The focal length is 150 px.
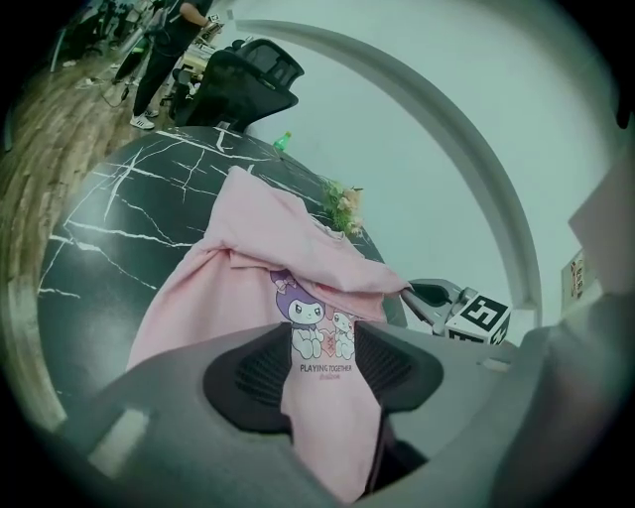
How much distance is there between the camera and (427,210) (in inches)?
28.82

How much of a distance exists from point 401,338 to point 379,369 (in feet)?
0.07

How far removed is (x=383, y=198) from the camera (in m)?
0.83

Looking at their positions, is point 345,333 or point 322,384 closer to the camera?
point 322,384

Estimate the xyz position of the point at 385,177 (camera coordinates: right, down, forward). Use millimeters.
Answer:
(382, -422, 790)

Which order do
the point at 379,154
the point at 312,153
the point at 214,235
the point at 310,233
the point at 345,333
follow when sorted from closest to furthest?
1. the point at 214,235
2. the point at 345,333
3. the point at 310,233
4. the point at 379,154
5. the point at 312,153

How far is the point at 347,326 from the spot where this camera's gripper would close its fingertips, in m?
0.14

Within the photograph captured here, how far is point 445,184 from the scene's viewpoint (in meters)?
0.65

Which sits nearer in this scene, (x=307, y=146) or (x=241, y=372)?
(x=241, y=372)

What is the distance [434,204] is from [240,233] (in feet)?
3.10

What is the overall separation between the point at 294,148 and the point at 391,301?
1.16m

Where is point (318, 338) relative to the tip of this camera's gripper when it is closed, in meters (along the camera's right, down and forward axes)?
(-0.010, 0.062, 0.066)

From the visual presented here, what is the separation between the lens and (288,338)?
0.09 metres

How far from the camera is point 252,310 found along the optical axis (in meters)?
0.13

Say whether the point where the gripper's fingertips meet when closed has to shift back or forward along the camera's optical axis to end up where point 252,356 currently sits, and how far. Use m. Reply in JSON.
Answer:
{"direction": "back", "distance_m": 0.051}

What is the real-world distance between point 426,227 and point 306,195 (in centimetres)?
74.4

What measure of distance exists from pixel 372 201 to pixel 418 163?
351 mm

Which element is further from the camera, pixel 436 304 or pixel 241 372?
pixel 436 304

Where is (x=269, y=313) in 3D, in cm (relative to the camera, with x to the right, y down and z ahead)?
(-5.4, 6.8, 14.8)

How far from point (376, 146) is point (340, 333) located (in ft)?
3.19

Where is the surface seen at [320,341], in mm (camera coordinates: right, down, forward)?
(1, 120, 175)

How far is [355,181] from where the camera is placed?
34.34 inches

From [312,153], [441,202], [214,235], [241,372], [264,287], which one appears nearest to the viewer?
[241,372]

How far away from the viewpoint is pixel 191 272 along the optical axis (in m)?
0.10

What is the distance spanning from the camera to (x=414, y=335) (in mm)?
61

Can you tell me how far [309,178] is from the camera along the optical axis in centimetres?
48.4

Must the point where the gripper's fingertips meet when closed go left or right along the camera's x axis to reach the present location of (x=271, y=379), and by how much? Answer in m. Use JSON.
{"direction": "left", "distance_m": 0.037}
